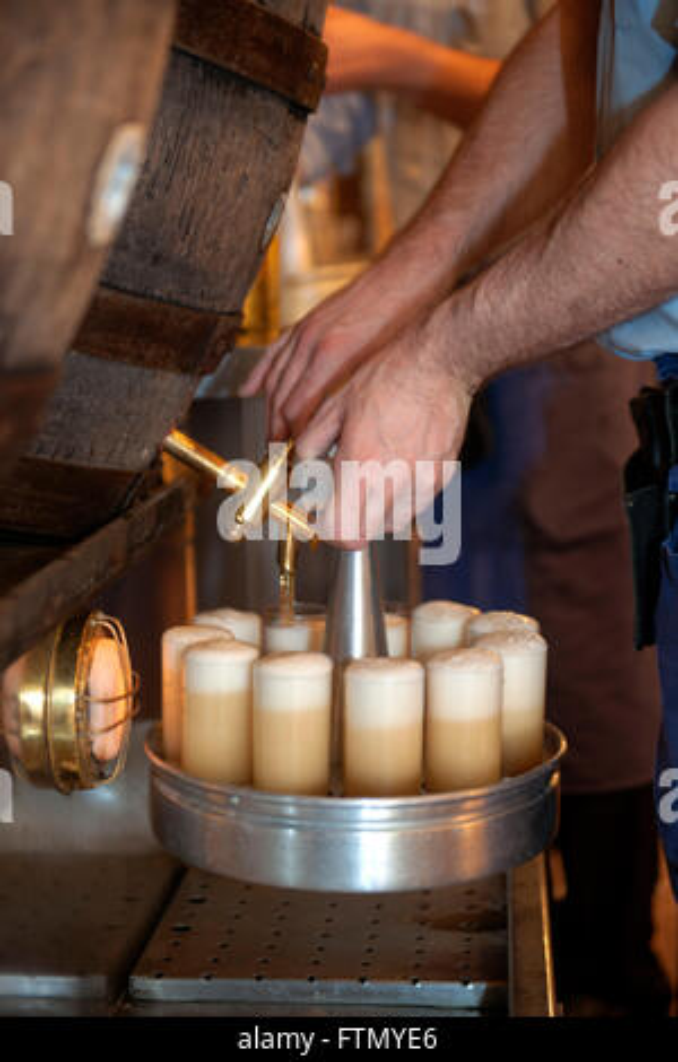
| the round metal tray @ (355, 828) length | 26.8 centimetres |
